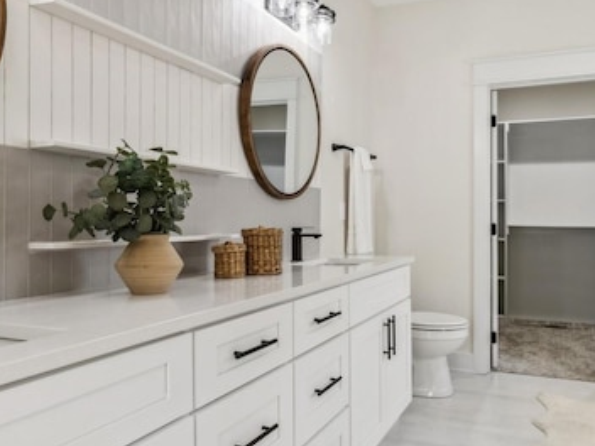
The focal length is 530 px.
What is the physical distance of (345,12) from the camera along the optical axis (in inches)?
138

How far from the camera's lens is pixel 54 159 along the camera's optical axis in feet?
4.83

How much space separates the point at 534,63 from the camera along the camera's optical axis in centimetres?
352

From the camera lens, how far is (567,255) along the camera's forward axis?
504cm

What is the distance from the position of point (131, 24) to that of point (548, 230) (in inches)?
180

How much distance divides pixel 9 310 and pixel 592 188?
493 cm

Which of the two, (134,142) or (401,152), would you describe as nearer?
(134,142)

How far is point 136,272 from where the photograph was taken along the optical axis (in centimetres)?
140

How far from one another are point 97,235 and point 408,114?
2853 millimetres

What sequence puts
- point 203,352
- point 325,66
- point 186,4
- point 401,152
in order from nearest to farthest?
point 203,352 < point 186,4 < point 325,66 < point 401,152

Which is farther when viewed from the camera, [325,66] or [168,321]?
[325,66]

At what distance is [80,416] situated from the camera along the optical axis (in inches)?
34.1

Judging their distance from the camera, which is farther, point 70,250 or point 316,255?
point 316,255

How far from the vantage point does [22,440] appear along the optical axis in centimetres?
78

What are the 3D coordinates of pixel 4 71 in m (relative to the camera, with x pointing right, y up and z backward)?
(-0.69, 0.36, -1.34)

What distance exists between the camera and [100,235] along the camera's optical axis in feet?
5.30

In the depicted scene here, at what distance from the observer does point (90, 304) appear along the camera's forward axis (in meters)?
1.29

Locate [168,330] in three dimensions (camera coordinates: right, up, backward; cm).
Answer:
(-25, -21, -105)

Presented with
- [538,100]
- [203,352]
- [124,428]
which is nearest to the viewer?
[124,428]

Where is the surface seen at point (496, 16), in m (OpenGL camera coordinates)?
(1.39, 1.44, -3.68)

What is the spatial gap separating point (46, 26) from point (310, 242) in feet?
5.65

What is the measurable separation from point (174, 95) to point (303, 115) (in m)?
1.00

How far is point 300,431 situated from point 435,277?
8.13 ft
